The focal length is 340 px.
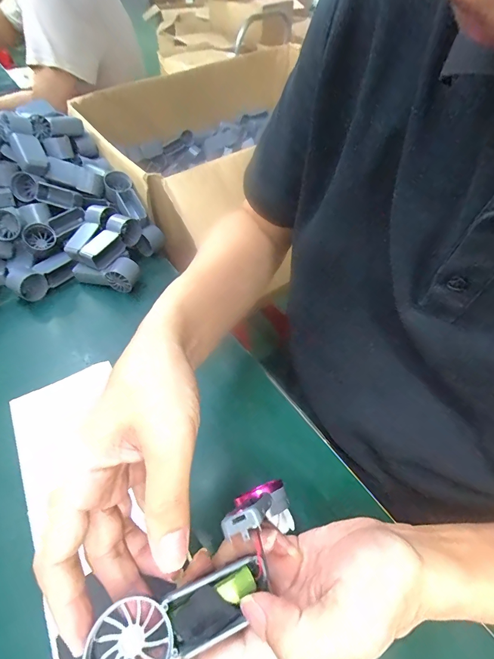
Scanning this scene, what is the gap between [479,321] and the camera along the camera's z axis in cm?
21.7

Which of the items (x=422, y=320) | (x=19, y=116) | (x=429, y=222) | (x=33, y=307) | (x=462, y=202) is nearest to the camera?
(x=462, y=202)

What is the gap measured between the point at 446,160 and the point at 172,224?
441 mm

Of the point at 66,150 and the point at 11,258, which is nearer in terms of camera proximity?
the point at 11,258

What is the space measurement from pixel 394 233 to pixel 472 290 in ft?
0.212

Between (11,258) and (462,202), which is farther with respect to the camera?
(11,258)

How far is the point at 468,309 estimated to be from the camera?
0.716 feet

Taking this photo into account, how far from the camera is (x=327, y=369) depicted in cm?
33.9

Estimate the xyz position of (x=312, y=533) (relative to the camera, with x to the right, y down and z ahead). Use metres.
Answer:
(0.043, 0.136, 0.228)

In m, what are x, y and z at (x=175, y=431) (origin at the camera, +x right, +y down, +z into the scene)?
(-0.038, 0.054, 0.181)

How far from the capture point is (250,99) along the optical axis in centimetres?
90.2

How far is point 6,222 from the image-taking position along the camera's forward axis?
48.4cm

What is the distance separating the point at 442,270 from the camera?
0.213 m

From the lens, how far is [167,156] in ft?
2.851

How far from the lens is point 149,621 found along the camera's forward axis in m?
0.186

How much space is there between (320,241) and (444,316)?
0.380 feet

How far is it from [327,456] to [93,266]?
385 mm

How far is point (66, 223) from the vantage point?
20.15 inches

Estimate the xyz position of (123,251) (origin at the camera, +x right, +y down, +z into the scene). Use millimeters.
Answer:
(-177, -112, 491)

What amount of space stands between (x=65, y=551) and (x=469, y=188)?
0.280 metres

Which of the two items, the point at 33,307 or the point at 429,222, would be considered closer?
the point at 429,222

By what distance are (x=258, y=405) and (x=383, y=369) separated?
0.142 meters

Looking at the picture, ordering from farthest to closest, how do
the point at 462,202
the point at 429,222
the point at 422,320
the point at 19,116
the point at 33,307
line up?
the point at 19,116
the point at 33,307
the point at 422,320
the point at 429,222
the point at 462,202
